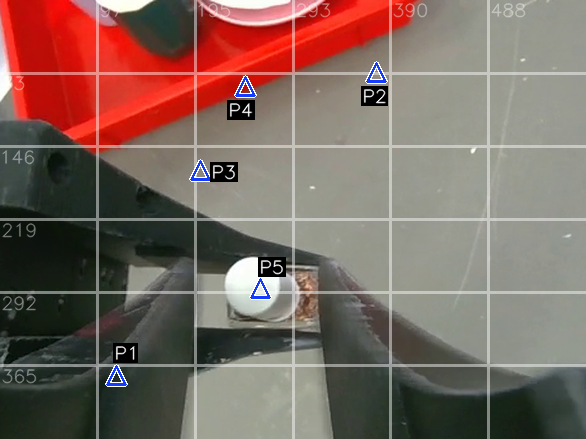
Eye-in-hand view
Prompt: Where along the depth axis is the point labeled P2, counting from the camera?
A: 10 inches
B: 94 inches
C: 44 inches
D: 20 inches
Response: D

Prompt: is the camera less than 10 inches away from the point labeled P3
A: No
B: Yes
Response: A

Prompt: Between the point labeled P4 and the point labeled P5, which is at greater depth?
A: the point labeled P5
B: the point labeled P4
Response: B

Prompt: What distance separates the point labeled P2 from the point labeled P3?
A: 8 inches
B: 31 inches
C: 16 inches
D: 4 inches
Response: A

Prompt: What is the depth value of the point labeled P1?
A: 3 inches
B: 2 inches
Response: A

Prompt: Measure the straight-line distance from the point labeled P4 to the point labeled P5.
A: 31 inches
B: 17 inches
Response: B

